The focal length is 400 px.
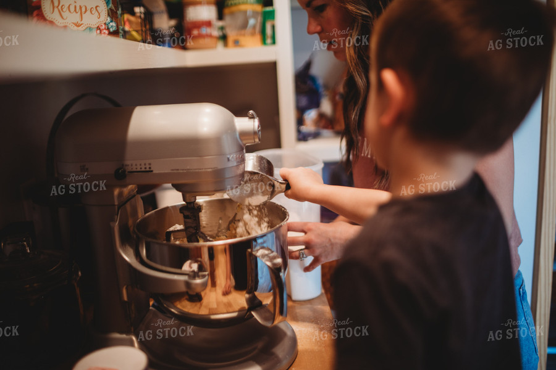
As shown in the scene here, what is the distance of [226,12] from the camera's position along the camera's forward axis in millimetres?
1185

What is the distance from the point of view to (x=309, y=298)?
983 mm

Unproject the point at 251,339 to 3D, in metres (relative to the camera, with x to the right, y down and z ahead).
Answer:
(-0.05, 0.28, 0.73)

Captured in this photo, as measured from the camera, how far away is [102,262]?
67cm

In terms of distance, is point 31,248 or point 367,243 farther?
point 31,248

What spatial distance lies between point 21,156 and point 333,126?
104cm

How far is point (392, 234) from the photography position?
0.43m

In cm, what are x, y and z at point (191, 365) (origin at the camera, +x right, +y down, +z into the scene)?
(-14, 30, 67)

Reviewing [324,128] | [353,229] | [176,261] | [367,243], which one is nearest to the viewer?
[367,243]

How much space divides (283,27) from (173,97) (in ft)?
1.98

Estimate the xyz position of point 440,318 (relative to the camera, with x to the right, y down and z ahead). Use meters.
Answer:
(0.17, 0.14, 0.43)

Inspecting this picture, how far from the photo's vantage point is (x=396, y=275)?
0.40 meters

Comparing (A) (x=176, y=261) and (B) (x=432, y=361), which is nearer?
(B) (x=432, y=361)

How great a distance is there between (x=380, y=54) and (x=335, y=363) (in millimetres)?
386

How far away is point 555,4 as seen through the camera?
3.63 ft

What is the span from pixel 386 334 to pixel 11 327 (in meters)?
0.56

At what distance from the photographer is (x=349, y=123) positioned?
3.61ft

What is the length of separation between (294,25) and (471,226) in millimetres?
1364

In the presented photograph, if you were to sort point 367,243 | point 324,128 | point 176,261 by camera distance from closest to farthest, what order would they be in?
point 367,243
point 176,261
point 324,128

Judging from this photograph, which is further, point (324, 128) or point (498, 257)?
point (324, 128)

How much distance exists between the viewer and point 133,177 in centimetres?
62

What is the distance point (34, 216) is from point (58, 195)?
0.37 ft

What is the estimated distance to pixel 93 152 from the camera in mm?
609
